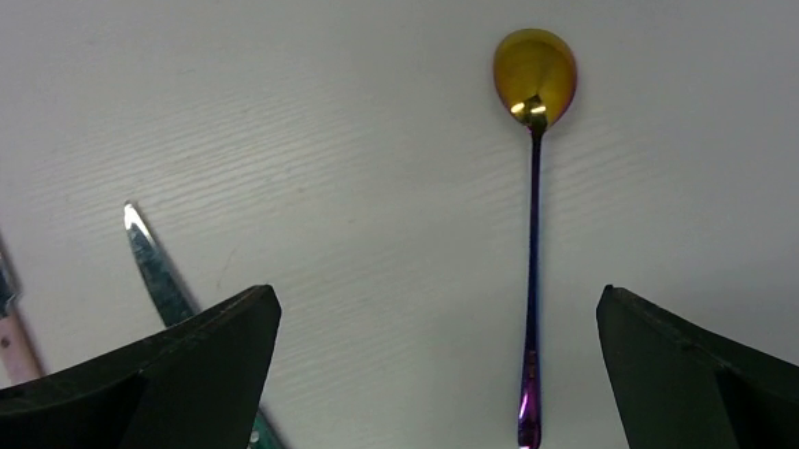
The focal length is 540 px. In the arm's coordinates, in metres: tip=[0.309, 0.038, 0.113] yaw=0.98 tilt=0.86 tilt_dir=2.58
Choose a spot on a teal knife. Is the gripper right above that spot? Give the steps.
Teal knife: pixel (169, 292)
Spot straight below the gripper: (445, 267)
Error right in the picture: about -0.138 m
Error up in the picture: about -0.011 m
Picture right, in the arm's axes = (cos(yaw), sin(yaw)) = (cos(0.98), sin(0.98)) = (0.557, 0.830)
Picture up, in the arm's axes = (-sin(yaw), cos(yaw)) = (-0.830, 0.557)
Move = error right * picture right + error up * picture up = -0.138 * (0.557, 0.830) + (-0.011) * (-0.830, 0.557) = (-0.068, -0.121) m
New position = tip + move = (0.309, 0.038) + (-0.068, -0.121) = (0.241, -0.083) m
Length of the move = sqrt((-0.068)^2 + (-0.121)^2) = 0.139 m
Lined up (within 0.02 m)? 0.139 >= 0.02, so no
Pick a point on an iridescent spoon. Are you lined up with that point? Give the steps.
Iridescent spoon: pixel (532, 281)
Spot straight below the gripper: (445, 267)
Error right in the picture: about 0.042 m
Error up in the picture: about -0.007 m
Picture right, in the arm's axes = (cos(yaw), sin(yaw)) = (cos(0.98), sin(0.98)) = (0.557, 0.830)
Picture up, in the arm's axes = (-sin(yaw), cos(yaw)) = (-0.830, 0.557)
Move = error right * picture right + error up * picture up = 0.042 * (0.557, 0.830) + (-0.007) * (-0.830, 0.557) = (0.029, 0.031) m
New position = tip + move = (0.309, 0.038) + (0.029, 0.031) = (0.338, 0.069) m
Length of the move = sqrt(0.029^2 + 0.031^2) = 0.042 m
Lined up (within 0.02 m)? 0.042 >= 0.02, so no
